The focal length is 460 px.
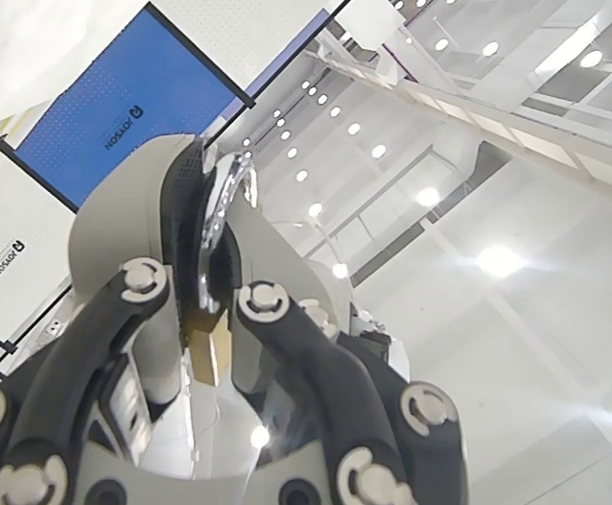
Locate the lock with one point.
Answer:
[210,349]

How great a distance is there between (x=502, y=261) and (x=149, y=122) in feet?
25.020

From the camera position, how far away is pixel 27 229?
3.572 m

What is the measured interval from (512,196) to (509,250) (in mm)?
1086

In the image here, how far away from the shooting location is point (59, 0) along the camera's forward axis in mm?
268

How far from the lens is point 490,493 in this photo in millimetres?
7878

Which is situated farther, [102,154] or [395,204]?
[395,204]

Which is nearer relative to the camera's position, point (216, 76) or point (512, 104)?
point (216, 76)

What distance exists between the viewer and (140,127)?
309.5 cm

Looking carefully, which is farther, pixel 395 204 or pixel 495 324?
pixel 395 204

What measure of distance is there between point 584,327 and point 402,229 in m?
3.675

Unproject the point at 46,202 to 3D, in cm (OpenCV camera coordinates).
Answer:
(-210.7, -38.6, 343.7)

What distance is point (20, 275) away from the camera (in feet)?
12.517

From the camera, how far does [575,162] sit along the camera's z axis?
316.37 inches

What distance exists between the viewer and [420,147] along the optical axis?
35.088 feet

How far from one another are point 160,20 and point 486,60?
9.252 meters

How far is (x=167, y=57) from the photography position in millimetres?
2851

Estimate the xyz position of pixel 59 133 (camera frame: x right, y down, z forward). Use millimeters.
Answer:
(-1806, -859, 3069)
